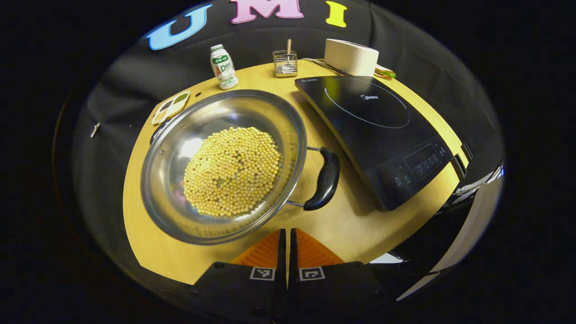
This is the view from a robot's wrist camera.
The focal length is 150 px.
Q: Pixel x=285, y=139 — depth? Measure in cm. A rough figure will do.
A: 22 cm from the camera.
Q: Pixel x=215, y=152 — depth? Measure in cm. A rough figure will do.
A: 25 cm from the camera.
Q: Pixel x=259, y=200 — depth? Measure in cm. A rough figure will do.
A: 20 cm from the camera.
